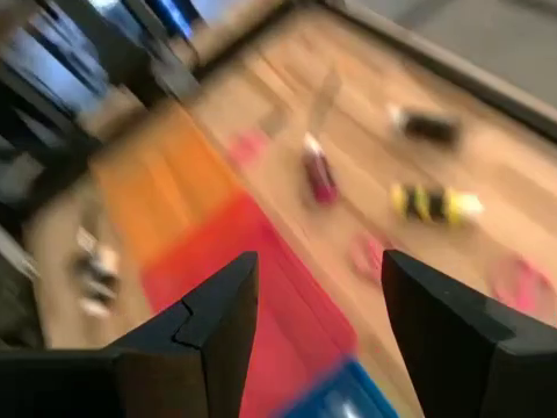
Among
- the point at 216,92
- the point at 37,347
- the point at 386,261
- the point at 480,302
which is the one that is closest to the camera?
the point at 480,302

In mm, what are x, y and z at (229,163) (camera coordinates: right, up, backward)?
(-82, 77, -635)

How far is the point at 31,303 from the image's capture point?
2.131ft

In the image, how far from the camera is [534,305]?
379 millimetres

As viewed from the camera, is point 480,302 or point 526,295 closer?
point 480,302

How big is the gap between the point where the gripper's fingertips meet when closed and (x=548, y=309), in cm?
38.2

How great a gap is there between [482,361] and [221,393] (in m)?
0.045

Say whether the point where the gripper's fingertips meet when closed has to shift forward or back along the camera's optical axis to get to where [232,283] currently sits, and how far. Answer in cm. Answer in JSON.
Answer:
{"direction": "back", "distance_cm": 2.7}

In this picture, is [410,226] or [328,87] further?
[328,87]

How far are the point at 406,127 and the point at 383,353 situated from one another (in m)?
0.297

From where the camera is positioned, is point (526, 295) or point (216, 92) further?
point (216, 92)

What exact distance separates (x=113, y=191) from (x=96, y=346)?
0.275 meters

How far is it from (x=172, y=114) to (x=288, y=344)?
491mm

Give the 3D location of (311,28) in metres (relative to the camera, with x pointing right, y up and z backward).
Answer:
(0.064, 0.348, -0.723)

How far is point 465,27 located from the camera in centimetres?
171.0

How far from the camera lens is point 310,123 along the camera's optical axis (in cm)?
60.9

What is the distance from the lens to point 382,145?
0.539 m

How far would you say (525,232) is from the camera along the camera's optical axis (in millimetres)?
416

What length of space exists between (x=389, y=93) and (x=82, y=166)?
588 mm

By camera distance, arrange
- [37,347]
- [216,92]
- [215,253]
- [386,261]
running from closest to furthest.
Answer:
[386,261], [215,253], [37,347], [216,92]

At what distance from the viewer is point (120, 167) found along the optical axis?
714mm

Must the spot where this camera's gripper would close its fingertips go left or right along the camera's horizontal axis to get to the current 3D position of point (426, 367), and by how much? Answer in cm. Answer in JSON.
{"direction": "right", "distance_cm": 1.8}

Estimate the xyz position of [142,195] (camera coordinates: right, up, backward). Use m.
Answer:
(-0.240, 0.024, -0.674)

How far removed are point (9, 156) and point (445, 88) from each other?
0.731 meters

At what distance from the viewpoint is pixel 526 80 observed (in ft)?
4.812

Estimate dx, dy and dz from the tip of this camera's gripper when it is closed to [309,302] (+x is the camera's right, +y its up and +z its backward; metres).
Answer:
(0.024, -0.098, -0.363)

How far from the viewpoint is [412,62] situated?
1.942ft
